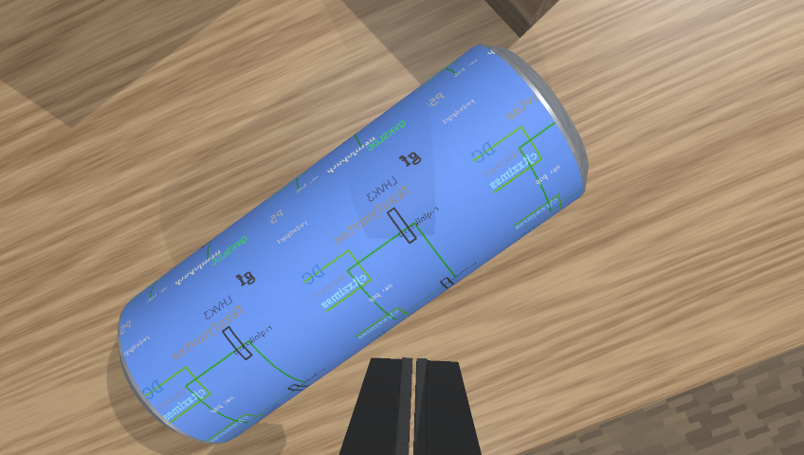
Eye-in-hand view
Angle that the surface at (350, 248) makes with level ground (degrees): 0
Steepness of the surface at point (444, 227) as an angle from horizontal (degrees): 22
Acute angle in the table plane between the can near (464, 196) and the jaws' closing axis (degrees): 38
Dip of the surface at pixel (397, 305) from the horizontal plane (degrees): 49
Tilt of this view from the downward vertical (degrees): 4
